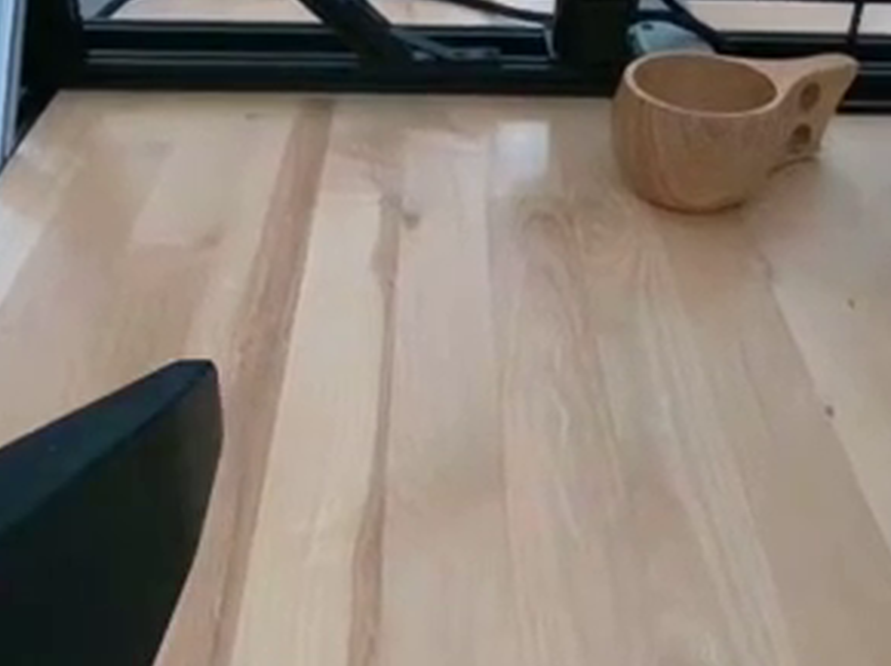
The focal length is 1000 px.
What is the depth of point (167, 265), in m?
0.500
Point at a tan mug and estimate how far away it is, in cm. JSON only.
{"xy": [717, 118], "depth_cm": 51.8}
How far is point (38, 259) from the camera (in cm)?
49.9
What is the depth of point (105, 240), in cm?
51.4
